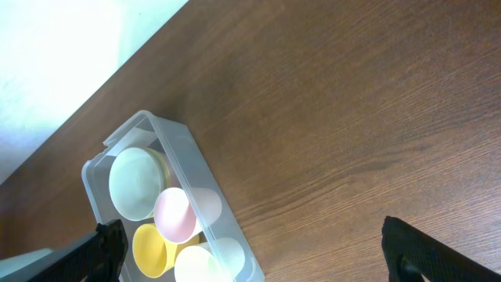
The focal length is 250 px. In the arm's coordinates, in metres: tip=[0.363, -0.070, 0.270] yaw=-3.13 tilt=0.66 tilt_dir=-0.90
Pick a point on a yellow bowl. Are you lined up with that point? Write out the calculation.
Yellow bowl: pixel (155, 251)
Spot straight below the gripper: (336, 181)
Gap right in the image ≈ -0.253 m
Gap up in the image ≈ -0.112 m
Image right, in the arm's axes = (cos(yaw), sin(yaw)) = (cos(-3.13), sin(-3.13)) = (-1.000, -0.012)
Image up, in the arm's axes = (-sin(yaw), cos(yaw)) = (0.012, -1.000)
Move = gap right * image right + gap up * image up = -0.253 * (-1.000, -0.012) + (-0.112) * (0.012, -1.000) = (0.252, 0.115) m
Goal = tip + move = (0.363, -0.070) + (0.252, 0.115) = (0.615, 0.045) m
Length of the move = sqrt(0.252^2 + 0.115^2) = 0.277 m
Lined up (within 0.02 m)? 0.277 >= 0.02, so no
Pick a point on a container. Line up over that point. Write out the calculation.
Container: pixel (173, 141)
Spot straight below the gripper: (336, 181)
Gap right in the image ≈ -0.230 m
Gap up in the image ≈ 0.056 m
Image right, in the arm's axes = (cos(yaw), sin(yaw)) = (cos(-3.13), sin(-3.13)) = (-1.000, -0.012)
Image up, in the arm's axes = (-sin(yaw), cos(yaw)) = (0.012, -1.000)
Move = gap right * image right + gap up * image up = -0.230 * (-1.000, -0.012) + 0.056 * (0.012, -1.000) = (0.231, -0.053) m
Goal = tip + move = (0.363, -0.070) + (0.231, -0.053) = (0.594, -0.123) m
Length of the move = sqrt(0.231^2 + (-0.053)^2) = 0.237 m
Lined up to begin with (within 0.02 m)? 0.237 >= 0.02, so no
